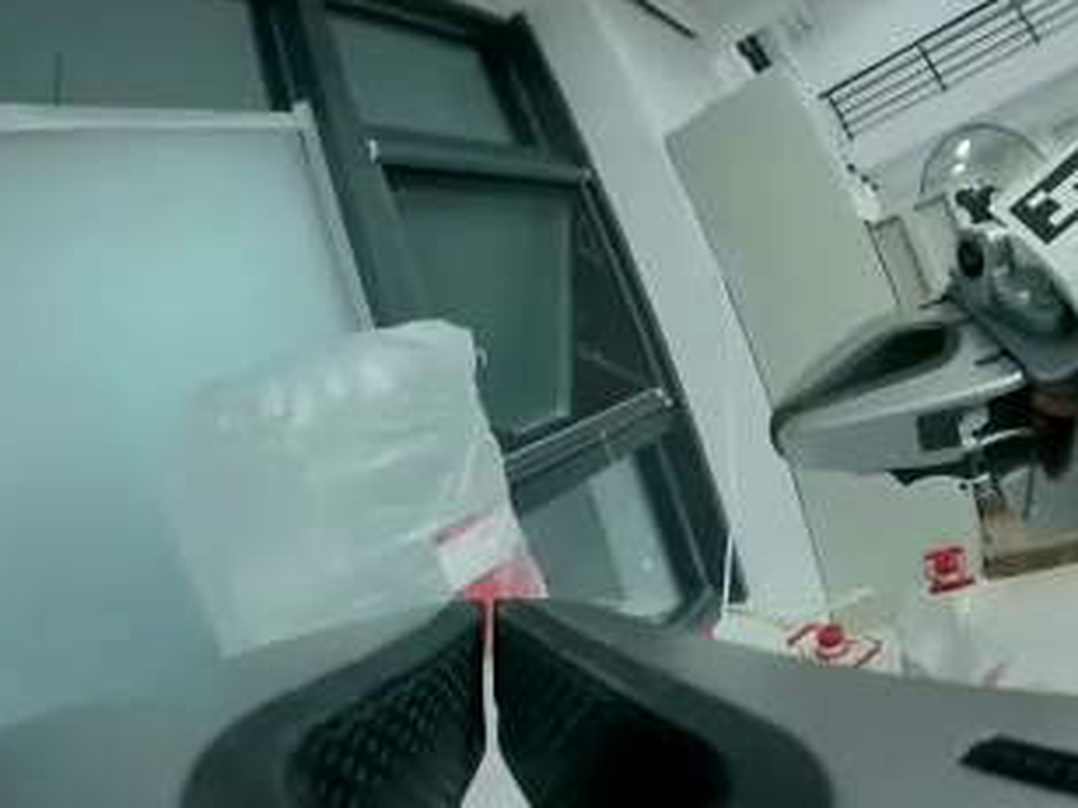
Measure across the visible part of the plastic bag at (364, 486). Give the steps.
Actual size ≈ 23.5 cm
Edges: (179, 532), (498, 453)
Size in pixels = √((498 − 179)² + (532 − 453)²) = 329 px
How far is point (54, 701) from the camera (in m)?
0.544
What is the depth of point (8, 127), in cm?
71.2
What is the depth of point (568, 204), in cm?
168.5
